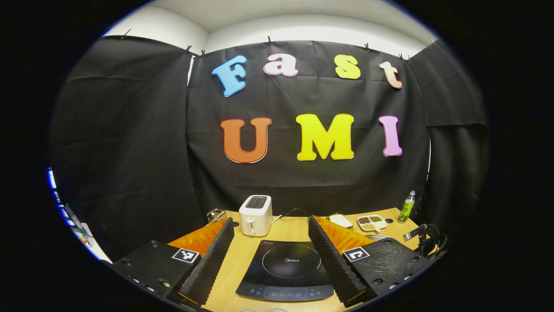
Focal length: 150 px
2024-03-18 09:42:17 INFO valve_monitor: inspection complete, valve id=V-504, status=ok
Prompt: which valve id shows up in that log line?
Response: the valve id is V-504.

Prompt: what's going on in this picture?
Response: a fisheye view past an open gripper shows a wooden table with a toaster and a black cooktop, in front of black curtains with colorful letters spelling fast umi.

Prompt: How far is the spot @ (341,220) from where the picture was taken?
Response: 62.3 centimeters

Prompt: Taking 50 centimeters as the threshold, is the point at (316,127) beyond it from the camera? (yes/no)
Response: yes

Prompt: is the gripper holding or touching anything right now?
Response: no, the jaws are open with nothing held between them.

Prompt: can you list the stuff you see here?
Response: there's a white toaster, a black cooktop, a green bottle, a light-coloured divided tray, some dark cables, colorful letters, black curtains and a wooden table.

Prompt: How far are the spot @ (341,220) and the point at (297,193) from each other?
Response: 31.0 centimeters

